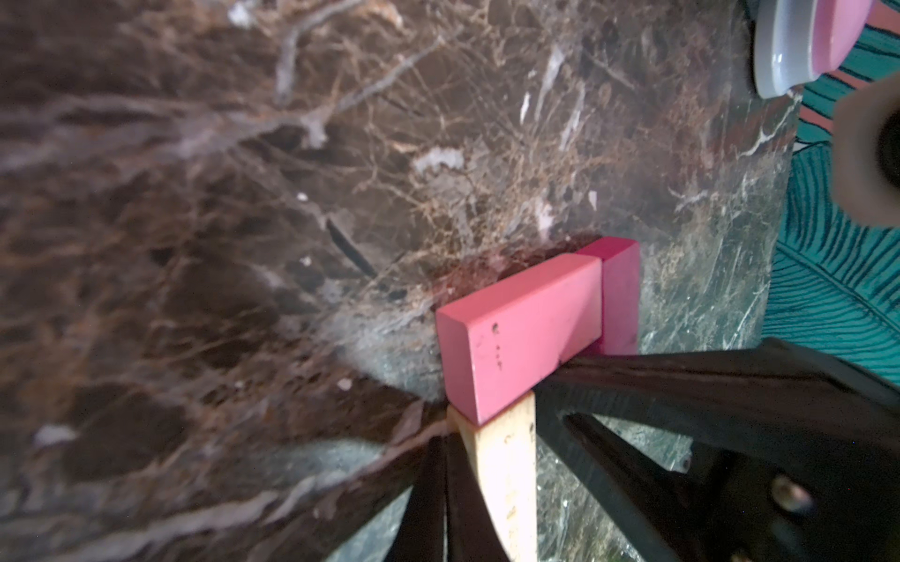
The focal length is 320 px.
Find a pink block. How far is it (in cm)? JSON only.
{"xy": [520, 326], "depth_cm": 8.8}
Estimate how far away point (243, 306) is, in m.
0.062
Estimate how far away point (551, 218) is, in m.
0.112
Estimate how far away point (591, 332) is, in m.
0.111
